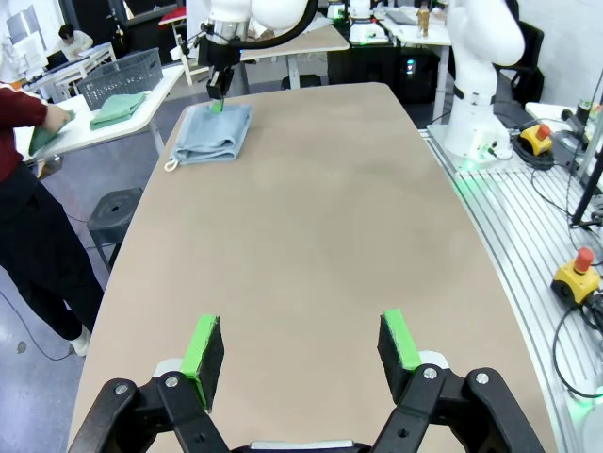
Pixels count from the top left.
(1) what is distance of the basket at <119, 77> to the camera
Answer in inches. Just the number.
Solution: 40.8
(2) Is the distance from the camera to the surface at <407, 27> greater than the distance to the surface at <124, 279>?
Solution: yes
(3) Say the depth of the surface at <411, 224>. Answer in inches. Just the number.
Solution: 20.5
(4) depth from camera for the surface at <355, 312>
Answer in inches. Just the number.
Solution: 16.7
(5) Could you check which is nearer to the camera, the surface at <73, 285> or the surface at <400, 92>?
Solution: surface at <73, 285>
